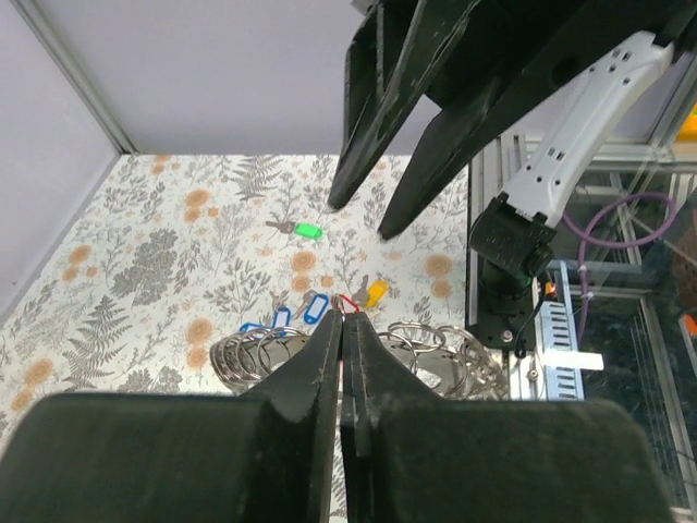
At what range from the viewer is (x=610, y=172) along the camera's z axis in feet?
2.304

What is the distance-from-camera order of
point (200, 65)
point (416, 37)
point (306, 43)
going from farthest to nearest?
point (200, 65) → point (306, 43) → point (416, 37)

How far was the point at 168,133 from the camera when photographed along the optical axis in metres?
0.879

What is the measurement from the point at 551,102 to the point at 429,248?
328mm

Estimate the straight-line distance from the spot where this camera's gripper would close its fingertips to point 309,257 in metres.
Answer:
0.509

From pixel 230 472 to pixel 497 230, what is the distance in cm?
47.5

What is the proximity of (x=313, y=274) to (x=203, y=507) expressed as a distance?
608mm

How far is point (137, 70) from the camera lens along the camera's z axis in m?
0.767

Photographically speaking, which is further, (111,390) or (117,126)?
(117,126)

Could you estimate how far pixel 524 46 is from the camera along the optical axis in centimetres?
14.0

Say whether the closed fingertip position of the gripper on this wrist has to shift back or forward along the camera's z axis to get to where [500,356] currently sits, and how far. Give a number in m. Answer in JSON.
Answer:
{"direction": "forward", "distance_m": 0.374}

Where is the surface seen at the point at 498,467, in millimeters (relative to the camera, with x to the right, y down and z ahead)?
(11, 14, 30)

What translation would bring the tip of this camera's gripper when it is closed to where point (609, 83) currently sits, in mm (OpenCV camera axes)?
(253, -195, 254)

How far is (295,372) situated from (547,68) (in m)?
0.121

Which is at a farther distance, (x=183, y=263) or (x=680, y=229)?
(x=680, y=229)

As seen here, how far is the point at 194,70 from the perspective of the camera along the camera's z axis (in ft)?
2.458

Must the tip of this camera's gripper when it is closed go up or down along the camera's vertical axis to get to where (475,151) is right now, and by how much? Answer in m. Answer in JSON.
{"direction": "up", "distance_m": 0.058}

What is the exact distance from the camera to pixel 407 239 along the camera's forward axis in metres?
0.648

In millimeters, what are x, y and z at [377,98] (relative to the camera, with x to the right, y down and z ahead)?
(9, -58, 146)

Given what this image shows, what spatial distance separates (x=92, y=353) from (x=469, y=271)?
55.5 cm

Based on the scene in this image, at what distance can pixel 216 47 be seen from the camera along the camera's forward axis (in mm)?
707

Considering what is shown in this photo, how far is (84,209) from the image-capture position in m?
0.797

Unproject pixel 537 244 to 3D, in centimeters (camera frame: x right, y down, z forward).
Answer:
(20.1, -2.4, 45.5)

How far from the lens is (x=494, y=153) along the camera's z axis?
730mm

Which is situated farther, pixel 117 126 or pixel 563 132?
pixel 117 126

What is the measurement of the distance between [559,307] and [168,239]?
2.018 ft

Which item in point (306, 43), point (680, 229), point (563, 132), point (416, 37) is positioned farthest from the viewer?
point (680, 229)
